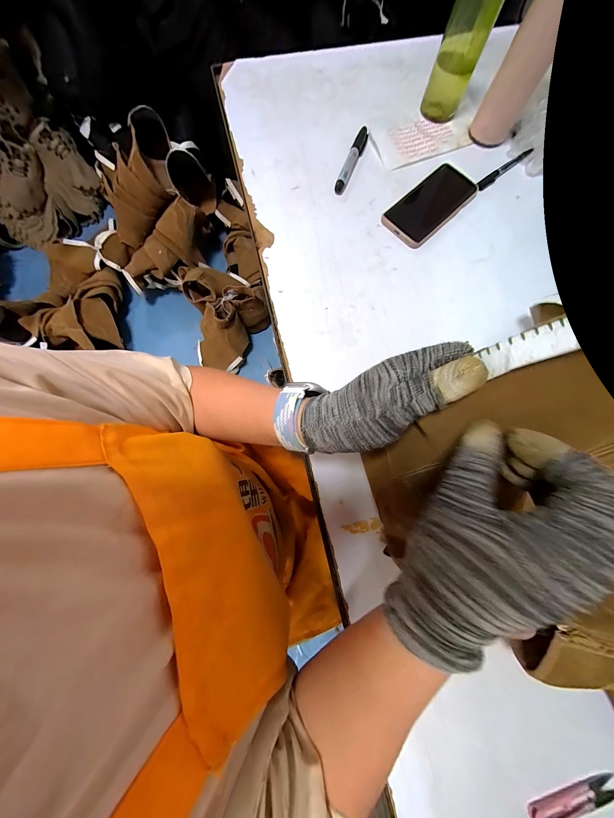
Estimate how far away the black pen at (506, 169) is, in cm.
46.5
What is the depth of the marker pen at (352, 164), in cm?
45.5
